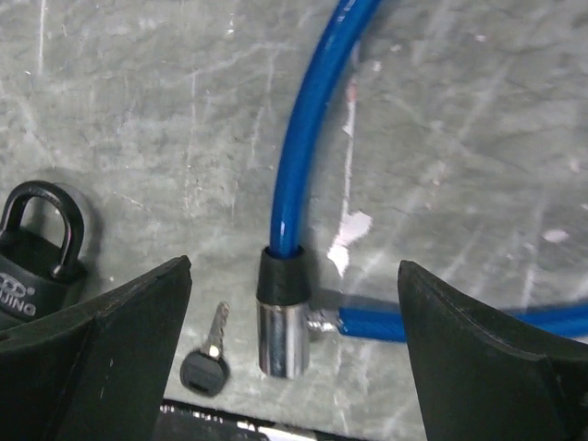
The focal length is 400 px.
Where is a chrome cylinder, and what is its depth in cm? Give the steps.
Location: (282, 318)
Edge pixels: (259, 340), (309, 340)
Size in the image = 309 - 259 = 50 px
Physical size ≈ 2.3 cm
Depth = focal length × physical size / size in the image = 400 × 2.3 / 50 = 18.4 cm
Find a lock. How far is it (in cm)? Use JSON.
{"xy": [21, 284], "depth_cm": 19.8}
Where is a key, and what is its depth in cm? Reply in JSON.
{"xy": [203, 367], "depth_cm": 22.2}
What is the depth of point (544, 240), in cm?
16.0
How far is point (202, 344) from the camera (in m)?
0.220
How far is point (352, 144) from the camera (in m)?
0.162
